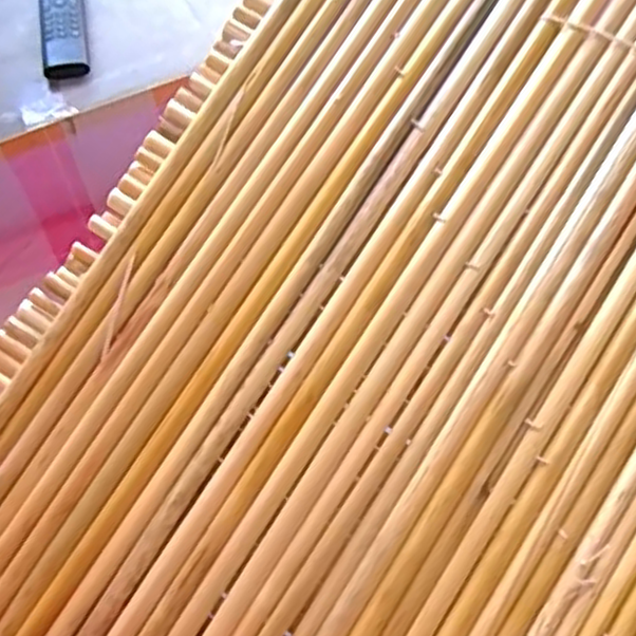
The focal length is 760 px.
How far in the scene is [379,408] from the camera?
302mm

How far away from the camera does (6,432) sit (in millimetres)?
302

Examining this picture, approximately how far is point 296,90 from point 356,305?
98 millimetres

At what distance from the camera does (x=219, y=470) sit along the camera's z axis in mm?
298

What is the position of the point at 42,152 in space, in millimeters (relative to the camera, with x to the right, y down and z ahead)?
(-267, -159, 727)

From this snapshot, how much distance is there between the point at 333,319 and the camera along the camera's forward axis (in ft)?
1.019

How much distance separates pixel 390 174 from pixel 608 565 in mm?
175

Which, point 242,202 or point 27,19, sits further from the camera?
point 27,19

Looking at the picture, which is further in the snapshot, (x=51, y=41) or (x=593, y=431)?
(x=51, y=41)

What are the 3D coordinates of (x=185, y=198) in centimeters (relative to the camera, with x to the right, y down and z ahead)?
(-5.7, -5.0, 32.1)

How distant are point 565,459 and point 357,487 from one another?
0.264ft

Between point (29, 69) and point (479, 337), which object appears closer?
point (479, 337)

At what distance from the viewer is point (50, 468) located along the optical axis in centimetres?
29.6

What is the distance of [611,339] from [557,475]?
0.191 feet

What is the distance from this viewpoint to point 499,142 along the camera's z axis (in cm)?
32.6

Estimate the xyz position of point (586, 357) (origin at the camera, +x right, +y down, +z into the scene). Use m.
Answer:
(0.105, 0.016, 0.306)

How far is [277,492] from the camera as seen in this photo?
29.4 cm

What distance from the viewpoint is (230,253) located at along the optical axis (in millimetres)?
315

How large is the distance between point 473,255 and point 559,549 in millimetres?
120

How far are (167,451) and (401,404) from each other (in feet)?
0.314

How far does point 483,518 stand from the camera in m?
0.292
